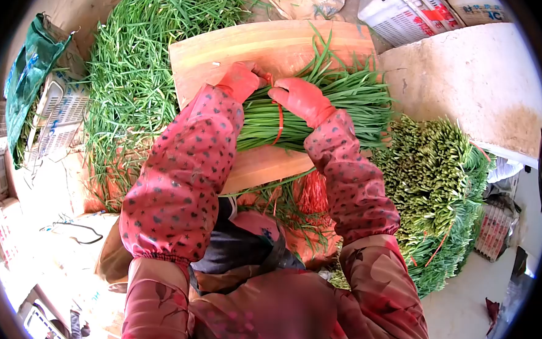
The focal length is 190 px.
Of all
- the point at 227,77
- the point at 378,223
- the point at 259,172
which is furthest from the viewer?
the point at 259,172

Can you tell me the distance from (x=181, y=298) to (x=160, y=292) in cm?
2.6

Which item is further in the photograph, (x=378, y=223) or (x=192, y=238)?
(x=378, y=223)

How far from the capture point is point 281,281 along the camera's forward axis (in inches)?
9.84

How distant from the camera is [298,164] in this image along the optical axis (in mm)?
464

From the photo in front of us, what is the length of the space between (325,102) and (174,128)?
240mm

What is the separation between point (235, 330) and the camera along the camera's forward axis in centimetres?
17.3

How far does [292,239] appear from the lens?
82.6cm

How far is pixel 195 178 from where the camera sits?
0.230m

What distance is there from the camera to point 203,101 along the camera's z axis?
0.779 ft

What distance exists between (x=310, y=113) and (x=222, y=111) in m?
0.138

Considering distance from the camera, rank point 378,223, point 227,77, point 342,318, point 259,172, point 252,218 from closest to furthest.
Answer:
point 342,318 < point 378,223 < point 227,77 < point 259,172 < point 252,218

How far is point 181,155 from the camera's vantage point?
21.9 cm

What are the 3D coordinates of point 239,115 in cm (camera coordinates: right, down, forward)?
(-5.0, -8.4, 28.6)

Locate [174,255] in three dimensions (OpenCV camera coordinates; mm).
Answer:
(-109, 98, 177)

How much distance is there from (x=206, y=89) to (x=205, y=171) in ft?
0.372

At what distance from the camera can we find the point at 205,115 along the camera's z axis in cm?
24.4

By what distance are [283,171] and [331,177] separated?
0.160 m

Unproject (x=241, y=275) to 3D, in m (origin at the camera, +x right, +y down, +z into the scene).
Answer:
(-0.059, 0.211, 0.331)

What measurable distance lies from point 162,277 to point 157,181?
0.109m

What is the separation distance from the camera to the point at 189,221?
209 mm

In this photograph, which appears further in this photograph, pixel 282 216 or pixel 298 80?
pixel 282 216
